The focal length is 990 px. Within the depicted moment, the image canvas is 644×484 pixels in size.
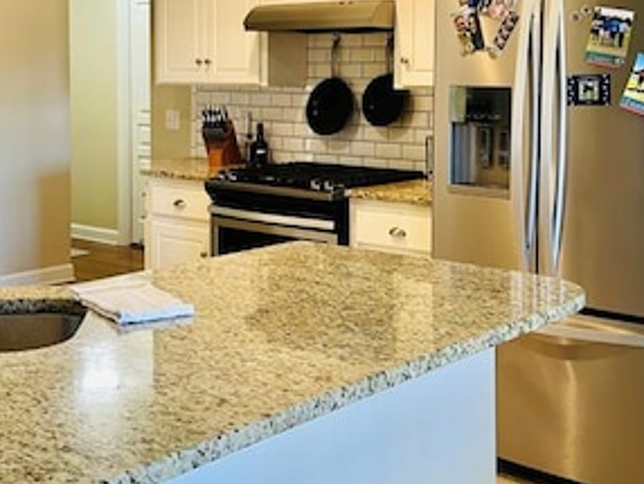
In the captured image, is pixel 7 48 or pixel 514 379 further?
pixel 7 48

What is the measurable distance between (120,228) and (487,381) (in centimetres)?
574

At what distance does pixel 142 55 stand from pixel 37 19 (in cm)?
147

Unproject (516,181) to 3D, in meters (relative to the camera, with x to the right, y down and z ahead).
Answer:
(0.64, -0.20, 3.27)

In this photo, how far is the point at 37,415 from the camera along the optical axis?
1.36m

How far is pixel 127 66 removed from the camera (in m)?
7.44

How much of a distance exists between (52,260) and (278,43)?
7.84ft

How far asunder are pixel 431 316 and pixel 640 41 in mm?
1510

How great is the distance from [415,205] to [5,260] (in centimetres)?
315

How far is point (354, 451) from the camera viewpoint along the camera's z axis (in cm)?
188

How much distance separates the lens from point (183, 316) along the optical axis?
1.87 m

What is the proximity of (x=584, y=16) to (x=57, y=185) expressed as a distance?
4.01 meters

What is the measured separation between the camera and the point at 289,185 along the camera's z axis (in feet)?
13.4

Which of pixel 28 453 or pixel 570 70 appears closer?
pixel 28 453

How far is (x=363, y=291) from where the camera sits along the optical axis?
6.79 ft

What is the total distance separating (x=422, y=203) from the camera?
149 inches

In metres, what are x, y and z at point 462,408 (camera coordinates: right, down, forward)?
(0.30, 0.35, 2.17)

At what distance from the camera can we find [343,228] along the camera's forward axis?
3.98 m

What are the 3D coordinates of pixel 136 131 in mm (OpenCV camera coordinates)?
(-1409, -838, 7464)

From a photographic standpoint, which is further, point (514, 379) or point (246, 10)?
point (246, 10)

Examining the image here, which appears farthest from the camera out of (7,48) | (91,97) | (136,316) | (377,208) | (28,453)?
(91,97)

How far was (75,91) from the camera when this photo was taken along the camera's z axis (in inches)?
298

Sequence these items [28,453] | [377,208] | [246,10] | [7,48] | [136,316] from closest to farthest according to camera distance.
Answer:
[28,453], [136,316], [377,208], [246,10], [7,48]
